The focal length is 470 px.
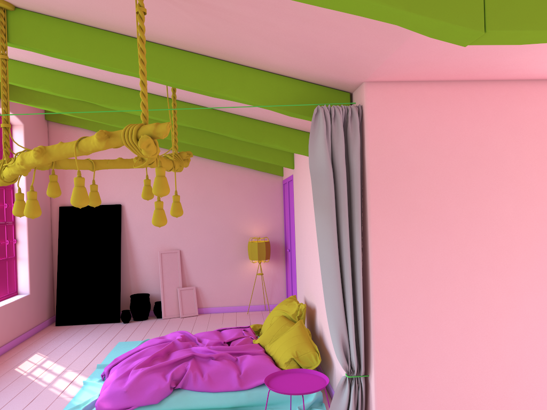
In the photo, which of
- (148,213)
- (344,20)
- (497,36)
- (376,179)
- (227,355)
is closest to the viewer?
(497,36)

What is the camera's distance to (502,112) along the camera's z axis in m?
3.51

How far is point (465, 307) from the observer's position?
349cm

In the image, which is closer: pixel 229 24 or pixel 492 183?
pixel 229 24

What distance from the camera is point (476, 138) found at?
11.5 feet

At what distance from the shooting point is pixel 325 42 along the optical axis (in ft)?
9.42

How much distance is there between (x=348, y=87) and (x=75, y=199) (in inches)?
84.5

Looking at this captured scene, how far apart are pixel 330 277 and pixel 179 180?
6.28 metres

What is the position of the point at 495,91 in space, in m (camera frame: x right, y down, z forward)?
(1.65, -0.88, 3.51)

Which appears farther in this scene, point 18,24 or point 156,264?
point 156,264

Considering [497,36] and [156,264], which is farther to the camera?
[156,264]

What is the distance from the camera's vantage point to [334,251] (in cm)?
350

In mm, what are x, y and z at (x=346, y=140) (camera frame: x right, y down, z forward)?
(549, -526, 3565)

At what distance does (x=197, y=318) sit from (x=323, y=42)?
7.00 metres

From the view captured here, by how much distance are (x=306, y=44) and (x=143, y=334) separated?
6291 millimetres

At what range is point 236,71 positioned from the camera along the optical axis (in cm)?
368

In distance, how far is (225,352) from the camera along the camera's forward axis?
17.6ft

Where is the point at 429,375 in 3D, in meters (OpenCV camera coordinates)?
(1.15, 1.21, 3.47)

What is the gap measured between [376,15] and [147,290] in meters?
8.29

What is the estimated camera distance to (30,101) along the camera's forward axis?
7.25 metres

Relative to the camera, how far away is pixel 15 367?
20.9ft

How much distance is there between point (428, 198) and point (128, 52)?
251 centimetres

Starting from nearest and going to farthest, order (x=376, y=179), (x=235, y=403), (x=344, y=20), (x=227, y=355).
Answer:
(x=344, y=20)
(x=376, y=179)
(x=235, y=403)
(x=227, y=355)
